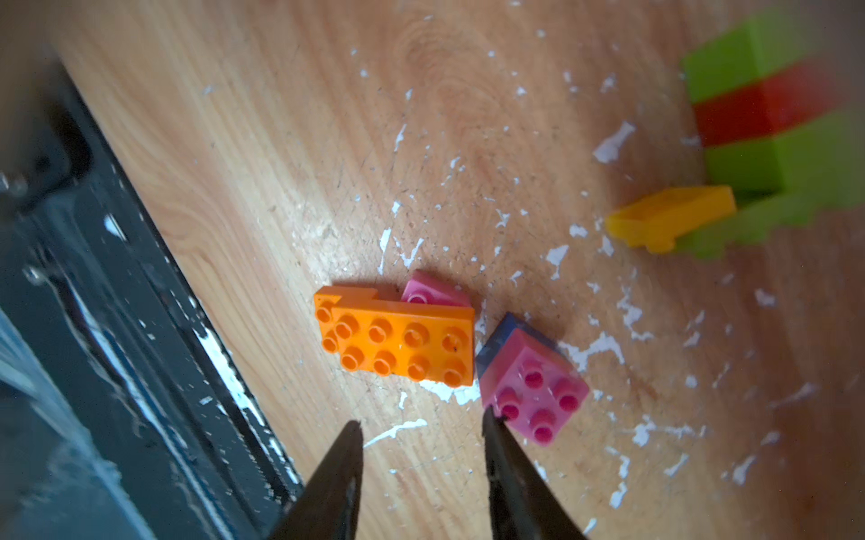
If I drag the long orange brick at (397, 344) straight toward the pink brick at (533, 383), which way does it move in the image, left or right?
Right
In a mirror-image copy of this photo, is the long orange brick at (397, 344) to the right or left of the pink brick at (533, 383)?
Right
